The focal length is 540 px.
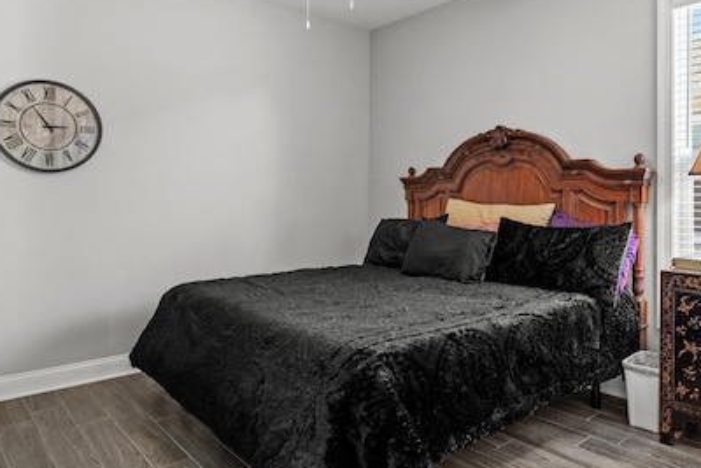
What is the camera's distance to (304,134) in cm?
472

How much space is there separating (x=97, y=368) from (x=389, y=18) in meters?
3.51

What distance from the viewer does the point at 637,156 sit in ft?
9.61

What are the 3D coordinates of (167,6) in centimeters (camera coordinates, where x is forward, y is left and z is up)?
(398, 129, 164)

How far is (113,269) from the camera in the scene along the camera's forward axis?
155 inches

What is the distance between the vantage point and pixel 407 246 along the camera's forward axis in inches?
149

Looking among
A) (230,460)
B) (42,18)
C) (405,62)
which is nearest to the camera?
(230,460)

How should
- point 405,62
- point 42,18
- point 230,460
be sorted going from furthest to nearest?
point 405,62, point 42,18, point 230,460

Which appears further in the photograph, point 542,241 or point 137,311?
point 137,311

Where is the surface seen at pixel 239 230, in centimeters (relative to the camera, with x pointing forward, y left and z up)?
(442, 85, 4)

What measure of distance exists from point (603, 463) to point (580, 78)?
225 centimetres

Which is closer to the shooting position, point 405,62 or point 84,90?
point 84,90

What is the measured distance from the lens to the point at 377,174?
5.09 metres

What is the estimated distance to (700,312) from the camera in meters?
2.36

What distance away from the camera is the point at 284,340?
2233mm

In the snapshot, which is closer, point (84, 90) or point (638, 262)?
point (638, 262)

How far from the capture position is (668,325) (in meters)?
2.47

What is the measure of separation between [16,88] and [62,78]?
0.85ft

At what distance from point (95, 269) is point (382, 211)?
7.62ft

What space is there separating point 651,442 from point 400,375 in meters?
1.52

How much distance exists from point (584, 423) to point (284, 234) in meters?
2.77

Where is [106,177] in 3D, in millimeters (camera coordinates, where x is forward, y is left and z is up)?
(3861, 1607, 390)

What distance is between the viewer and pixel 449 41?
4220mm
